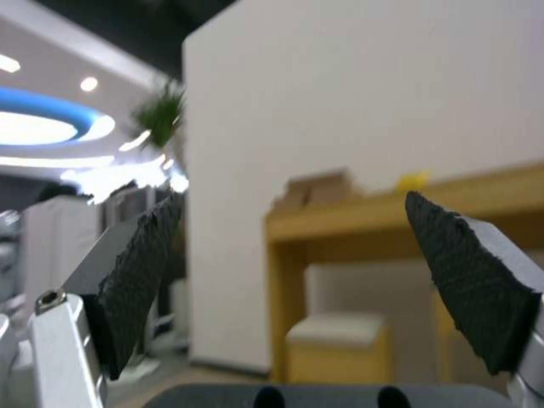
* **depth at the point at (521, 55) (m):** 1.20
* **the point at (408, 283) range from camera (m):** 1.36
* **depth reading for the point at (241, 89) (m):** 2.04
* **distance from camera to the point at (222, 100) (m):** 2.14
* **viewer distance to the point at (266, 163) (m):** 1.89
* **depth at the point at (262, 109) (m):** 1.93
